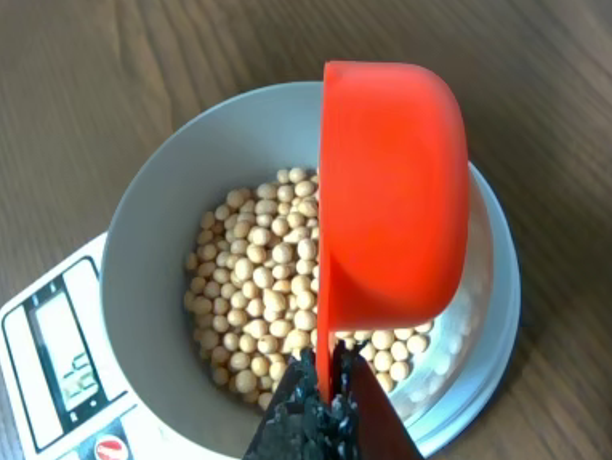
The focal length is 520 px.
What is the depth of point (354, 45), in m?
0.29
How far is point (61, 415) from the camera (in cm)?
21.8
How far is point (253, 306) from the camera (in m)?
0.18
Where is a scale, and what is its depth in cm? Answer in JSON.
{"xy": [104, 455], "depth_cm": 20.7}
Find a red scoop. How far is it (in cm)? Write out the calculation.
Position in the image: (393, 140)
Edges: (321, 229), (465, 234)
Span in the image = √((465 - 321)² + (234 - 229)²) = 144 px
True span ≈ 2.6 cm
Depth = focal length × true span / span in the image = 520 × 2.6 / 144 = 9.4 cm
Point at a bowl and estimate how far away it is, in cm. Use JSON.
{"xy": [255, 137], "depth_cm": 19.3}
